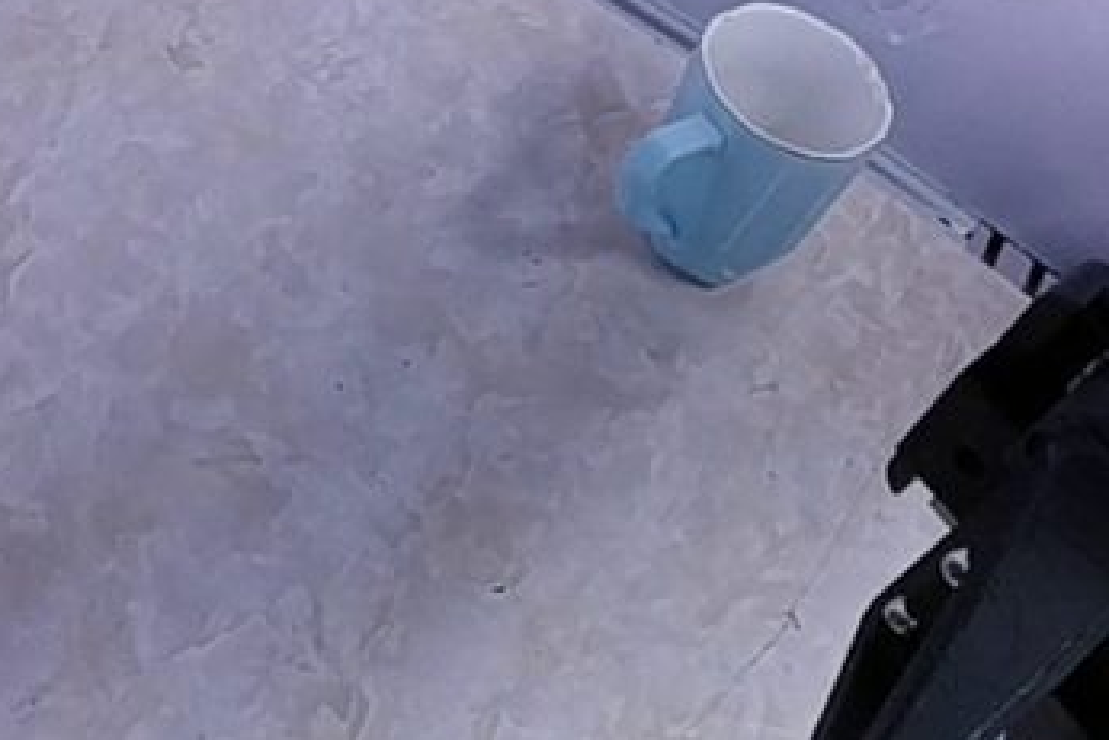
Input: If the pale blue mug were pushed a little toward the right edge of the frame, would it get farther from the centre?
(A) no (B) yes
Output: B
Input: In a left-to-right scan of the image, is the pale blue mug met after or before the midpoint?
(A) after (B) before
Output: A
